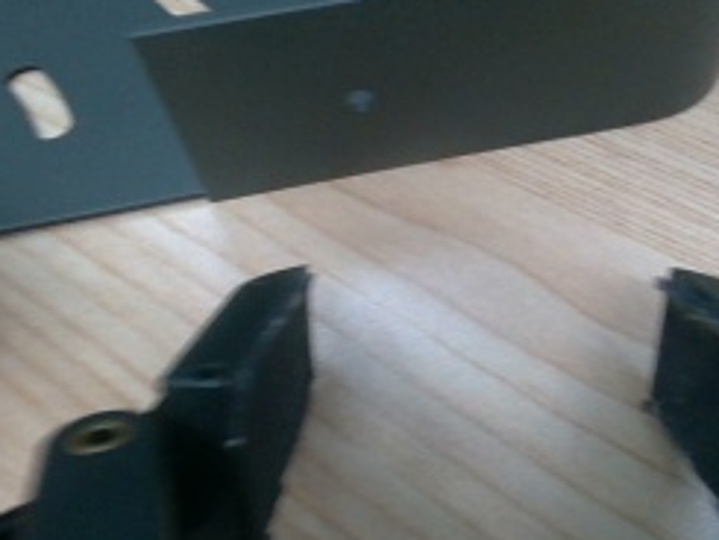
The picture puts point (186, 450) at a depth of 7 centimetres.
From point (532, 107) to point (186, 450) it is 9 centimetres.
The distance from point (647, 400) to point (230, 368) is 7 centimetres.
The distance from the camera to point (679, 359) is 8 centimetres.
